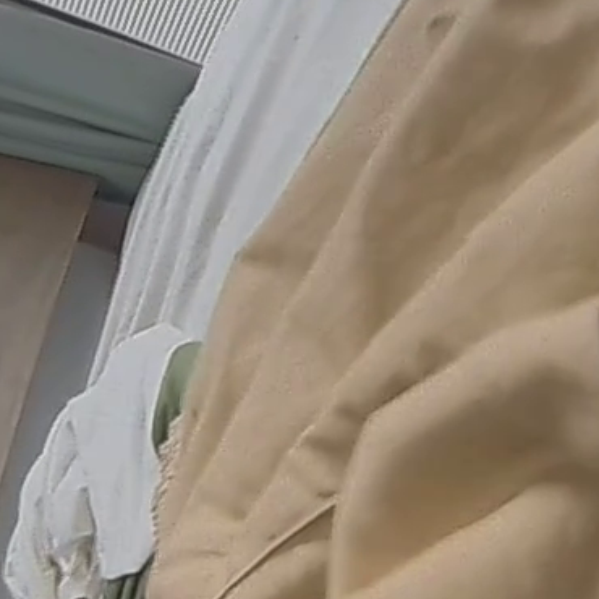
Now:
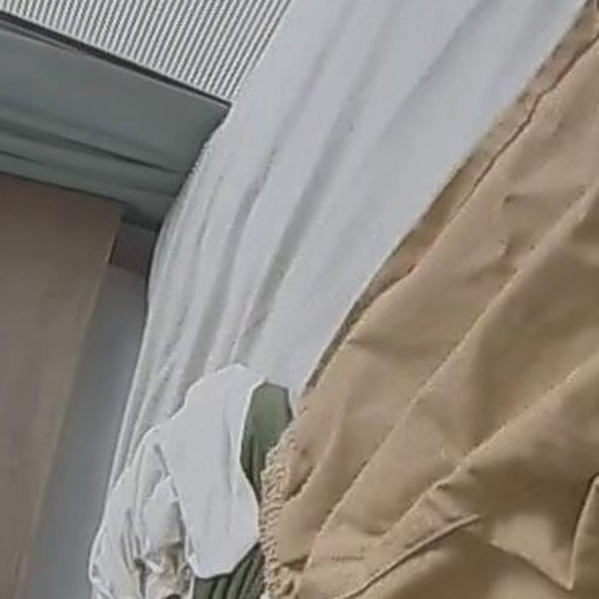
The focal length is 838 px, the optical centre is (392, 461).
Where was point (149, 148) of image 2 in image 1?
[123, 116]
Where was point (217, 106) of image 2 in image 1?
[192, 68]
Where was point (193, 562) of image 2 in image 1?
[102, 559]
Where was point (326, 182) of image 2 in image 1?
[267, 107]
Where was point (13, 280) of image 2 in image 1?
out of view
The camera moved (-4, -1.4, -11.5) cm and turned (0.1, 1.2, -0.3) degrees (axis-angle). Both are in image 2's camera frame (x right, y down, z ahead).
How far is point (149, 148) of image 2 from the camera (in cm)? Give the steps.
Same point in image 1: (123, 116)
Lens distortion: too large to triangulate
Estimated depth ~ 133.4 cm
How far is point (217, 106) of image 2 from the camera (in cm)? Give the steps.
Same point in image 1: (192, 68)
Lens distortion: too large to triangulate
Estimated depth ~ 131.3 cm
